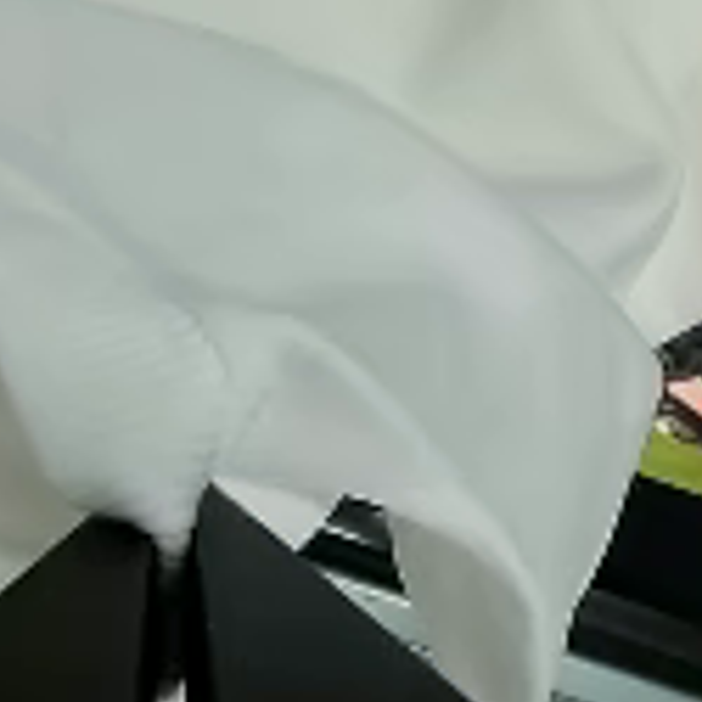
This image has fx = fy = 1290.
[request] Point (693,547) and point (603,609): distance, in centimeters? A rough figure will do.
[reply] 4 cm
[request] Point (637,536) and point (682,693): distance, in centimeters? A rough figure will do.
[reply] 6 cm
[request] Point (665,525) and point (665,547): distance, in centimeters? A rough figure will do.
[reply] 1 cm
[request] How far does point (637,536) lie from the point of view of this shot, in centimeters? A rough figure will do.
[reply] 45 cm
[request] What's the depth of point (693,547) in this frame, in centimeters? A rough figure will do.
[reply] 45 cm
